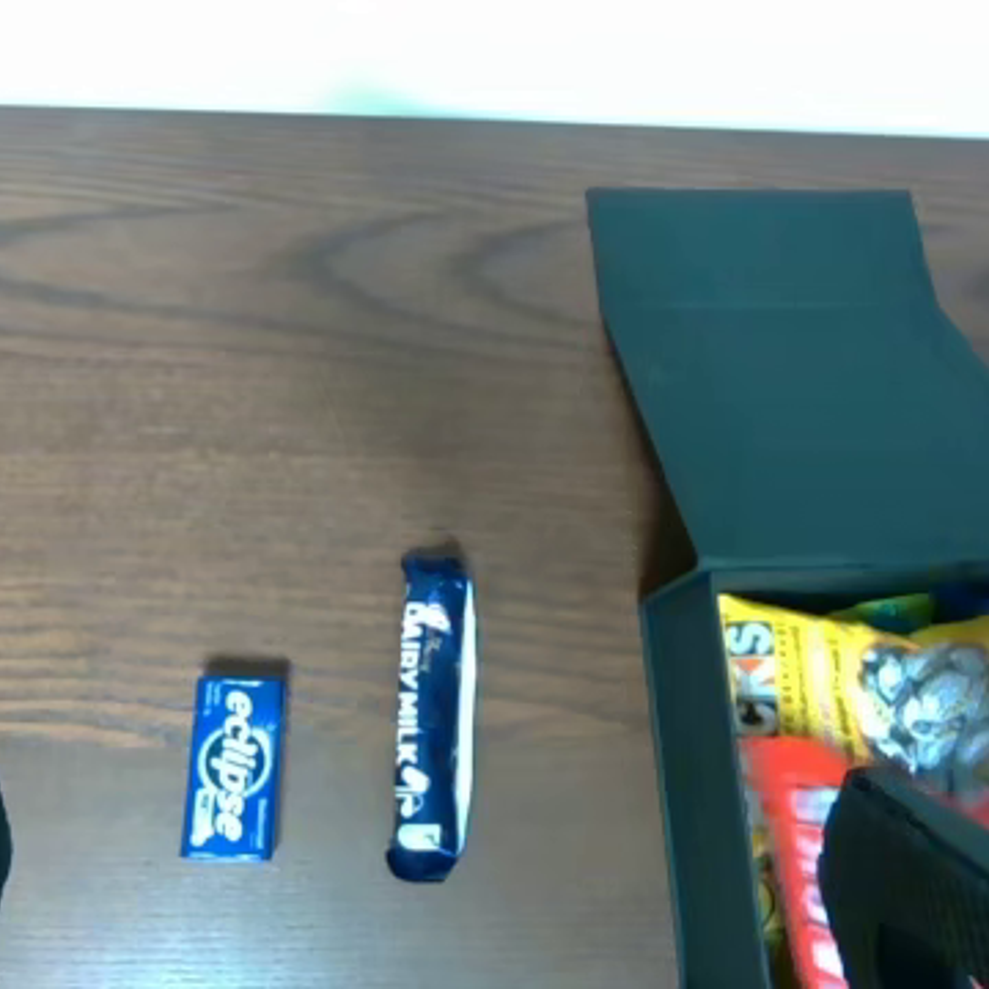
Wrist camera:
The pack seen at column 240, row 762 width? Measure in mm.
Probably around 40 millimetres.
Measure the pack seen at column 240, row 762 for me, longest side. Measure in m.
It's about 0.08 metres long.
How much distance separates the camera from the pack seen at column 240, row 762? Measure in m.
The depth is 0.39 metres.
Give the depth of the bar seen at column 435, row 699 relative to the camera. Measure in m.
Maybe 0.40 metres.
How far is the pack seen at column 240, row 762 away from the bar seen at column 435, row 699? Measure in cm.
That's roughly 9 centimetres.
